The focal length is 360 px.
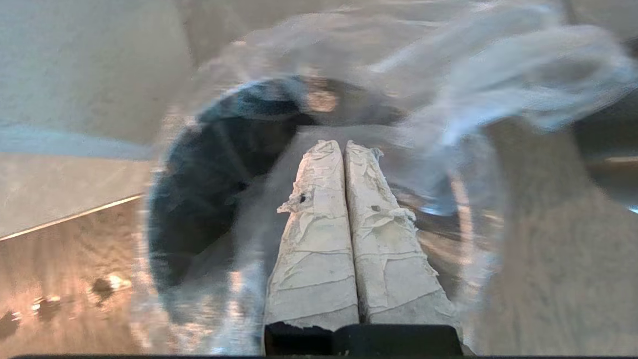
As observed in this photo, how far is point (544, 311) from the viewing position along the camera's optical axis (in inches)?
19.15

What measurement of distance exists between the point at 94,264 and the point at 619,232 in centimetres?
75.3

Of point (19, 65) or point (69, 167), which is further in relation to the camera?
point (69, 167)

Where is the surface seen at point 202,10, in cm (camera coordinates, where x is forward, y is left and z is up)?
(52.8, 17.4, 25.4)

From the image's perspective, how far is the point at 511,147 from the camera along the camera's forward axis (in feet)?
1.647

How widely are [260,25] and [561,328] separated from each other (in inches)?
23.48

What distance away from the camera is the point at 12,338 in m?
0.556

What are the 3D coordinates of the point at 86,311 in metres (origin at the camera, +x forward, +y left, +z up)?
(0.545, 0.361, -0.205)

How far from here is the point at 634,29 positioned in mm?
496

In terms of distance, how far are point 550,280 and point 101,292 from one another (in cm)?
65.0

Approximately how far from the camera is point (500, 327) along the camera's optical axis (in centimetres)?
49.1

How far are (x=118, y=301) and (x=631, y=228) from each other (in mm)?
735

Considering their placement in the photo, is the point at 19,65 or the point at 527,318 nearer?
the point at 19,65

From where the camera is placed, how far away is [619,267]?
479 mm

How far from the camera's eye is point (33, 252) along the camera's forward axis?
1.825 feet

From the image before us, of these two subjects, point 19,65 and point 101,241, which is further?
point 101,241

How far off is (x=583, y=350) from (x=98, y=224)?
71.7 centimetres

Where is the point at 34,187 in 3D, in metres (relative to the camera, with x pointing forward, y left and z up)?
(0.559, 0.457, -0.013)

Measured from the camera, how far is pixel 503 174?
504 millimetres

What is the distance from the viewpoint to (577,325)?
1.582 feet

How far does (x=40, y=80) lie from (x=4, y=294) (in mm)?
512
